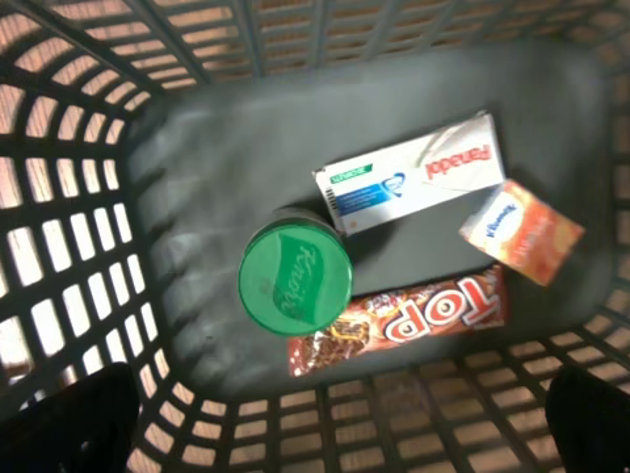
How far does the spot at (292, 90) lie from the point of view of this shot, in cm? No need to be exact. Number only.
30
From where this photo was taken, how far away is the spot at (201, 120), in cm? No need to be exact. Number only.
30
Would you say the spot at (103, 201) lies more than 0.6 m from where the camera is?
no
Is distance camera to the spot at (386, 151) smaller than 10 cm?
no
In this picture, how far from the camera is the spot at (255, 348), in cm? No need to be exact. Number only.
33
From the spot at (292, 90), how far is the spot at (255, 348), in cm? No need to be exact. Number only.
20
